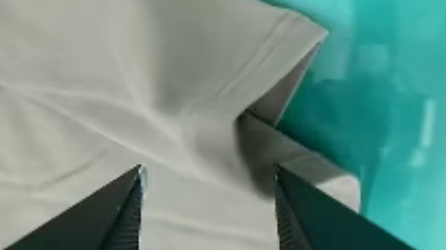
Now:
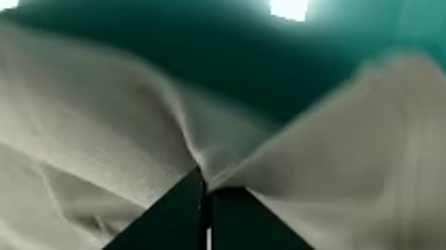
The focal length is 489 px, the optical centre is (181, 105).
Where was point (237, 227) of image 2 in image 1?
on the gripper
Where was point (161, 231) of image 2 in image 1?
on the gripper
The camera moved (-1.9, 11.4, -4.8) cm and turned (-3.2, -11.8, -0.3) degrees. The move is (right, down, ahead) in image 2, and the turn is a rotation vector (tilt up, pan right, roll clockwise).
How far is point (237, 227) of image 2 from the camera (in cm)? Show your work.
Match in image 1: it moves with the camera, so can't triangulate
Estimated depth ≈ 12.0 cm
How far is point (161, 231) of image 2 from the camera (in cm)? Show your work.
Match in image 1: it moves with the camera, so can't triangulate
Estimated depth ≈ 11.5 cm
